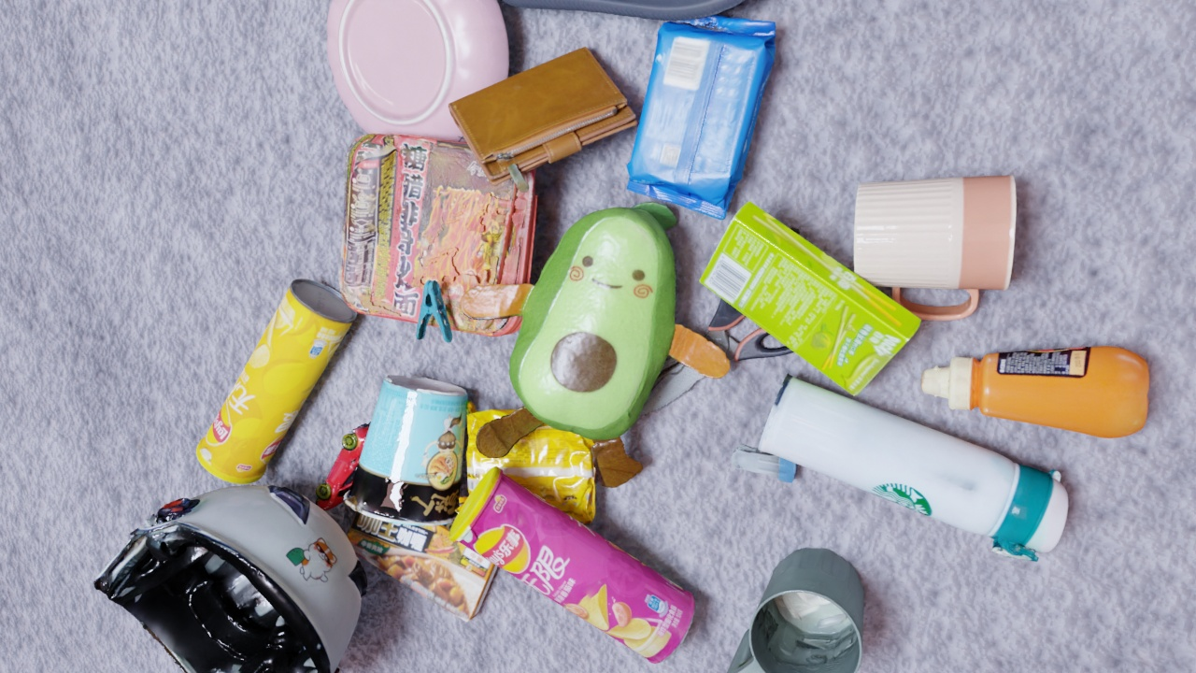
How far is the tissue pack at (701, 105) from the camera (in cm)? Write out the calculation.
Opposite edges: (722, 16), (679, 206)
Actual span across the view ~ 15.8 cm
Span in the image = sqrt((722 - 679)**2 + (206 - 16)**2) = 195 px
Focal length ~ 860 px
Distance = focal length * actual span / span in the image = 860 * 15.8 / 195 = 69.7 cm
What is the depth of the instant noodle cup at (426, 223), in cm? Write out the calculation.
Opposite edges: (455, 143), (455, 331)
Actual span across the view ~ 16.8 cm
Span in the image = 331 - 143 = 188 px
Distance = focal length * actual span / span in the image = 860 * 16.8 / 188 = 76.9 cm
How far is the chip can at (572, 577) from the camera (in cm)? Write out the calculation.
Opposite edges: (466, 497), (683, 639)
Actual span across the view ~ 22.2 cm
Span in the image = sqrt((683 - 466)**2 + (639 - 497)**2) = 259 px
Distance = focal length * actual span / span in the image = 860 * 22.2 / 259 = 73.7 cm
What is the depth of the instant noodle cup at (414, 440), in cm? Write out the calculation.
Opposite edges: (430, 379), (397, 523)
Actual span across the view ~ 13.7 cm
Span in the image = sqrt((430 - 397)**2 + (523 - 379)**2) = 148 px
Distance = focal length * actual span / span in the image = 860 * 13.7 / 148 = 79.6 cm
